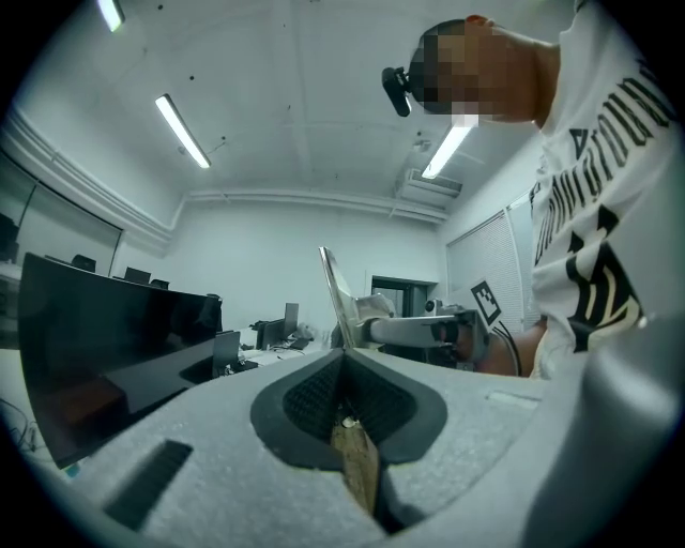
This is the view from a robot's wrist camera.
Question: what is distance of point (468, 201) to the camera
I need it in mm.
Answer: ~1939 millimeters

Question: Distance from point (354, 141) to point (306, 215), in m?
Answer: ~1.438 meters

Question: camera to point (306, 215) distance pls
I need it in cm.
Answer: ~275.2 centimeters

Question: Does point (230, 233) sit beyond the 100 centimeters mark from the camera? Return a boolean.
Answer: true

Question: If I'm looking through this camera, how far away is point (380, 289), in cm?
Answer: ~287.1 centimeters

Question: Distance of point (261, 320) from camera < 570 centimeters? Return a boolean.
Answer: true

